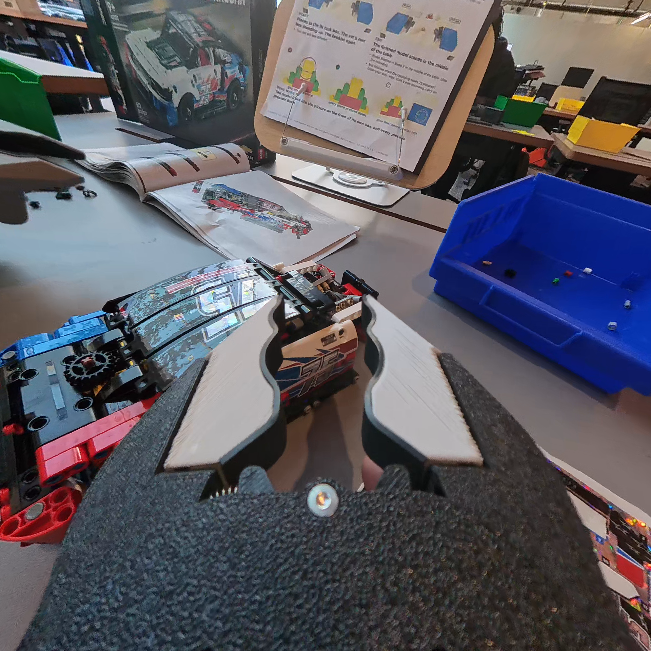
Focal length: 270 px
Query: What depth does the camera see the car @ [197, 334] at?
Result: 149 millimeters from the camera.
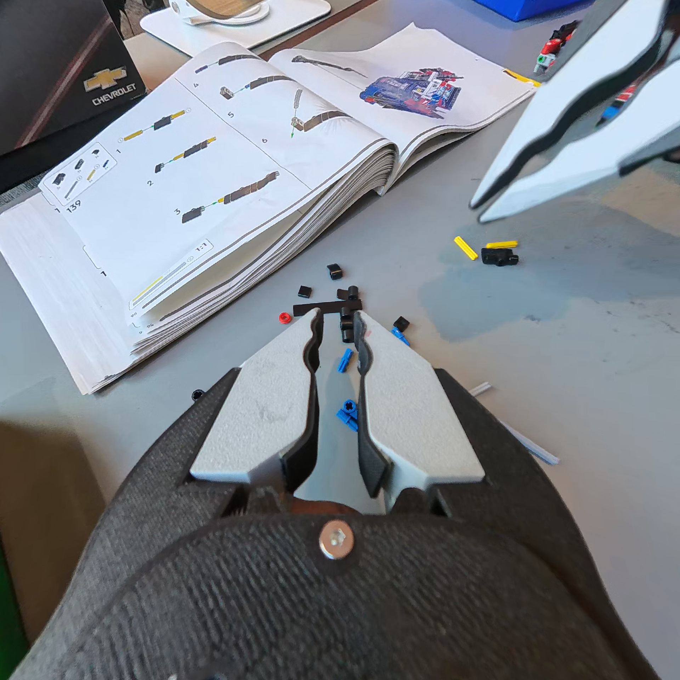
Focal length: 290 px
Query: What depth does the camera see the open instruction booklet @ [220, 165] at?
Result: 216 millimeters from the camera.
